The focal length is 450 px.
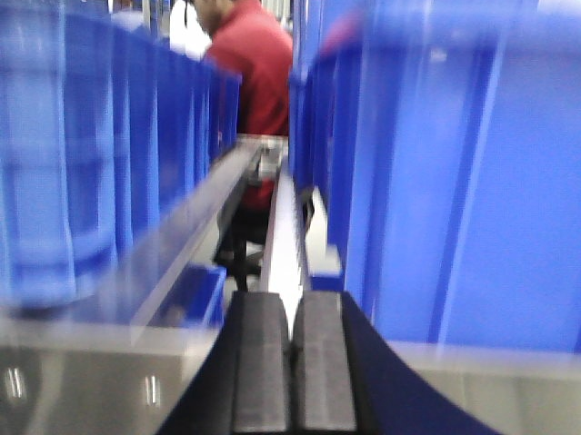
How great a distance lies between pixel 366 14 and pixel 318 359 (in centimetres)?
14.9

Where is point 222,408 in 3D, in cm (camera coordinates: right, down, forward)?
(-1.0, 2.9, 7.2)

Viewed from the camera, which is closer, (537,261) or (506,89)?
(506,89)

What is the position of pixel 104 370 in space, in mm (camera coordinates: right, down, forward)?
(-83, 69, 209)

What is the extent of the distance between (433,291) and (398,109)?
8.9cm

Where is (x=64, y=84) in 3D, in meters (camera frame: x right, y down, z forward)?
(-0.110, -0.065, 0.224)

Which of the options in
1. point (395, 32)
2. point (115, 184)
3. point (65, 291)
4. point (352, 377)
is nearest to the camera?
point (352, 377)

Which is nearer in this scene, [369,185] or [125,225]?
[369,185]

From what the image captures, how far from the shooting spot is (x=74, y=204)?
24.7cm

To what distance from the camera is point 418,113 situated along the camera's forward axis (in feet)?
0.63

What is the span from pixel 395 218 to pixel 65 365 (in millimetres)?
162

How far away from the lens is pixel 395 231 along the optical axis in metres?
0.21

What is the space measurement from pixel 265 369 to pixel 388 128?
0.14 metres

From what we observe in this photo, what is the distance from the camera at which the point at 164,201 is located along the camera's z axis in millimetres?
380

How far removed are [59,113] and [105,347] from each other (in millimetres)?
115

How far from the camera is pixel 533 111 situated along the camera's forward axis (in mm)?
192

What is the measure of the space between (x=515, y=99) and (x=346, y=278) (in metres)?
0.12

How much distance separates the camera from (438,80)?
187mm

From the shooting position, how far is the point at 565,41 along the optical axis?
0.17 metres

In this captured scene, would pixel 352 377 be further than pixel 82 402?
No

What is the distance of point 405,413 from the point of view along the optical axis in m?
0.07

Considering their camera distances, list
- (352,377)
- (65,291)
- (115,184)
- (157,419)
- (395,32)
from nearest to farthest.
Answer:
(352,377)
(395,32)
(157,419)
(65,291)
(115,184)

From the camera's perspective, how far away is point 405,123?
0.19 meters
